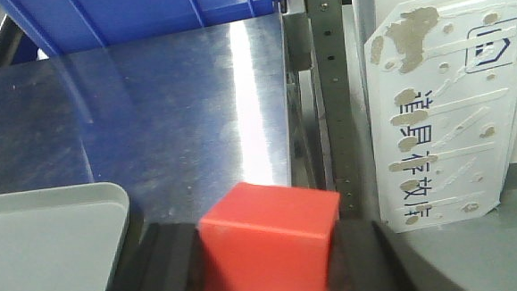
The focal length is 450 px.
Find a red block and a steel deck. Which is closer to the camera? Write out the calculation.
Red block: pixel (270, 263), depth: about 11.1 cm
Steel deck: pixel (158, 103), depth: about 46.1 cm
Comparison: 11.1 < 46.1
Answer: red block
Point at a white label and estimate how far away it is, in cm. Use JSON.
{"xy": [453, 112], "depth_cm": 89.3}
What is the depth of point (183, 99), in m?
0.455
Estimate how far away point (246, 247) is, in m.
0.111
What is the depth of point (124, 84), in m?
0.497
